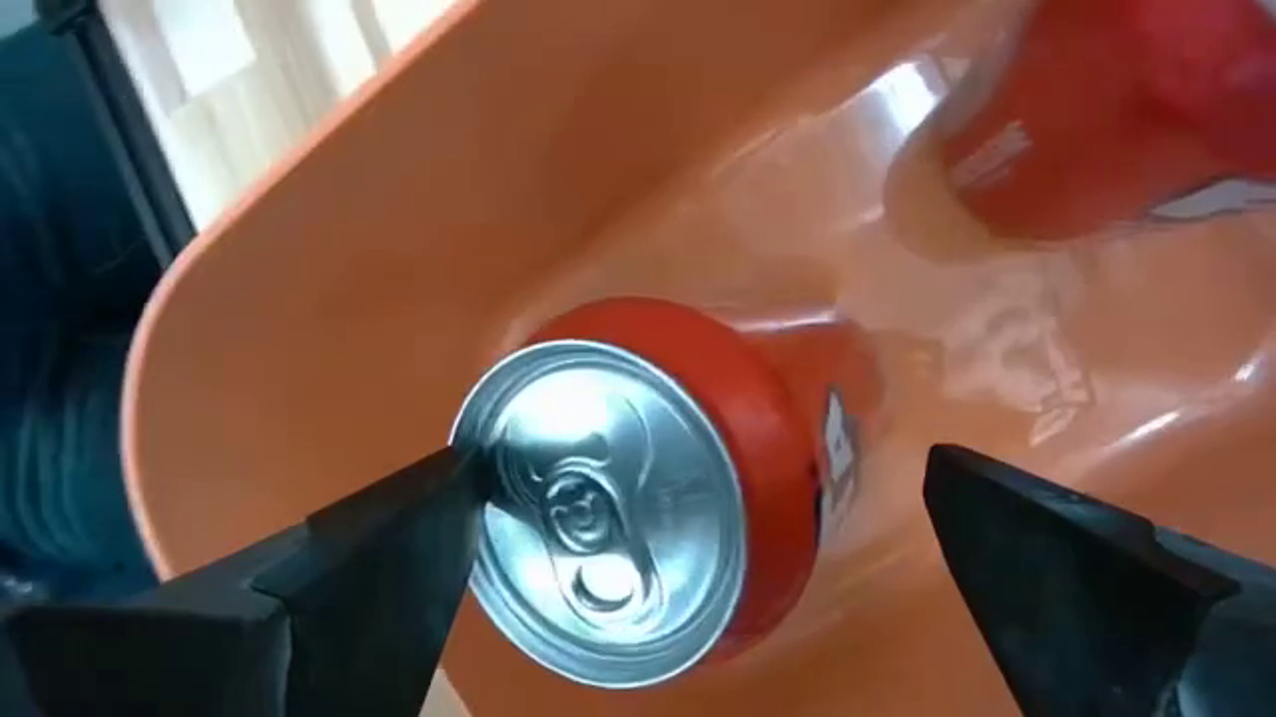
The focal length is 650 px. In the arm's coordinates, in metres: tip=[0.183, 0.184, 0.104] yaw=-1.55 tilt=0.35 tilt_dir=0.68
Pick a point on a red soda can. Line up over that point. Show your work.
Red soda can: at (662, 425)
Going straight down, the gripper lands at: (712, 474)
Error right in the image ≈ -0.006 m
Error up in the image ≈ 0.010 m
Image right, in the arm's axes = (cos(yaw), sin(yaw)) = (cos(-1.55), sin(-1.55)) = (0.021, -1.000)
Image up, in the arm's axes = (-sin(yaw), cos(yaw)) = (1.000, 0.021)
Move = error right × image right + error up × image up = -0.006 × (0.021, -1.000) + 0.010 × (1.000, 0.021) = (0.010, 0.006) m
Target = tip + move = (0.183, 0.184) + (0.010, 0.006) = (0.193, 0.190) m
Distance to move = √(0.010² + 0.006²) = 0.012 m
Lined up to begin with (within 0.02 m)? 0.012 < 0.02, so yes
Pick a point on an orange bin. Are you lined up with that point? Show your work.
Orange bin: at (662, 148)
Going straight down, the gripper lands at: (712, 474)
Error right in the image ≈ -0.026 m
Error up in the image ≈ 0.076 m
Image right, in the arm's axes = (cos(yaw), sin(yaw)) = (cos(-1.55), sin(-1.55)) = (0.021, -1.000)
Image up, in the arm's axes = (-sin(yaw), cos(yaw)) = (1.000, 0.021)
Move = error right × image right + error up × image up = -0.026 × (0.021, -1.000) + 0.076 × (1.000, 0.021) = (0.075, 0.028) m
Target = tip + move = (0.183, 0.184) + (0.075, 0.028) = (0.258, 0.212) m
Distance to move = √(0.075² + 0.028²) = 0.080 m
Lined up (within 0.02 m)? 0.080 ≥ 0.02, so no
